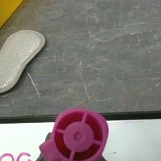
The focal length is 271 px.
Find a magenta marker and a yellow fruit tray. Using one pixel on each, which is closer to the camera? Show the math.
Magenta marker: pixel (78, 136), depth ≈ 8.2 cm
Yellow fruit tray: pixel (5, 4), depth ≈ 58.9 cm
Comparison: 8.2 < 58.9
Closer: magenta marker
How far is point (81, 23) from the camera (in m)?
0.519
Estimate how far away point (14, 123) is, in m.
0.231
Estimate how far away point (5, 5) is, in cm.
58.9
